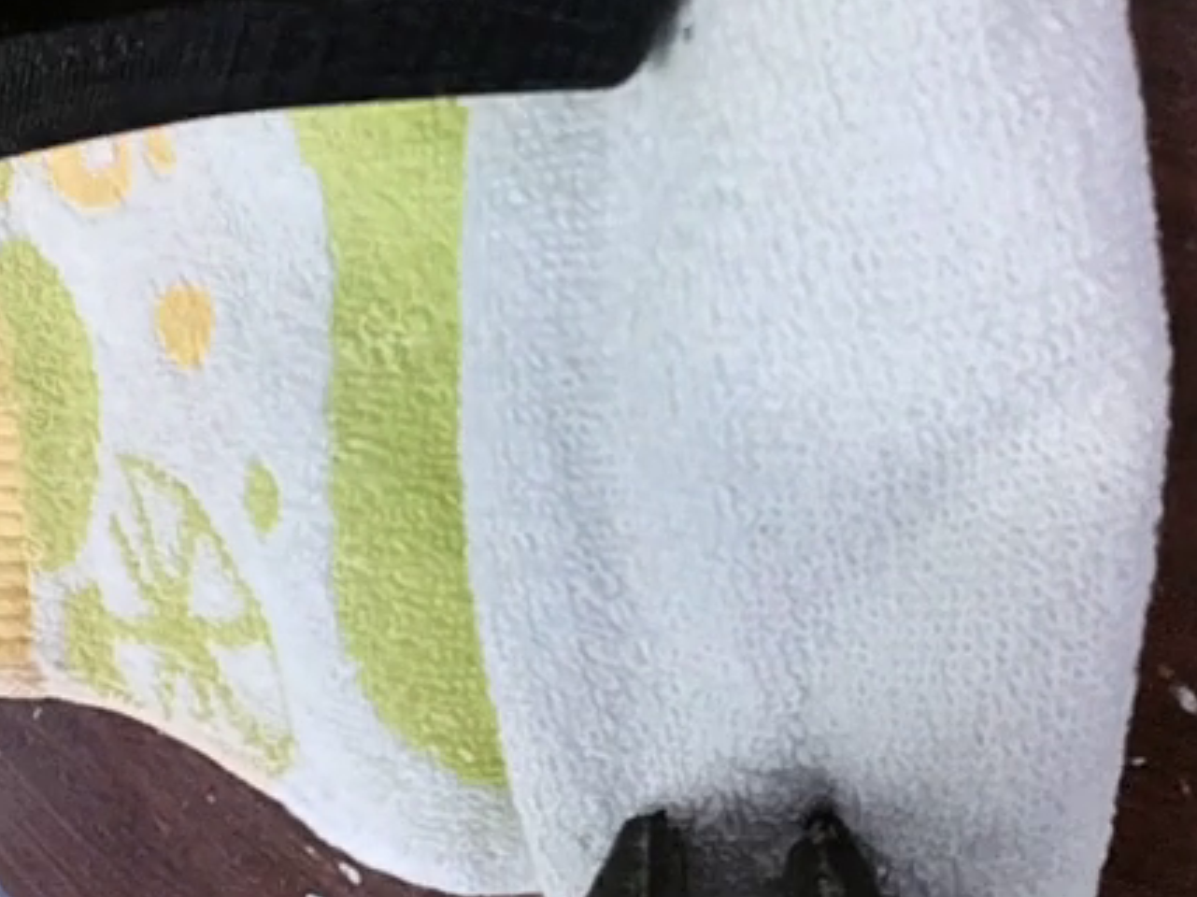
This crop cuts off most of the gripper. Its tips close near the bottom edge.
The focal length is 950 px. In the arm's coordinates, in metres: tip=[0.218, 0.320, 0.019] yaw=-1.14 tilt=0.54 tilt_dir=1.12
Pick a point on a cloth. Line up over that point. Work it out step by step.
Cloth: at (819, 351)
Where the gripper would land: (733, 856)
Offset right in the picture ~ 0.014 m
Offset up in the picture ~ 0.054 m
Picture right, in the arm's axes = (cos(yaw), sin(yaw)) = (cos(-1.14), sin(-1.14)) = (0.418, -0.909)
Picture up, in the arm's axes = (-sin(yaw), cos(yaw)) = (0.909, 0.418)
Move = offset right * picture right + offset up * picture up = 0.014 * (0.418, -0.909) + 0.054 * (0.909, 0.418) = (0.055, 0.010) m
Target = tip + move = (0.218, 0.320) + (0.055, 0.010) = (0.273, 0.330) m
Length of the move = sqrt(0.055**2 + 0.010**2) = 0.056 m
Lined up already (within 0.02 m)? 0.056 >= 0.02, so no
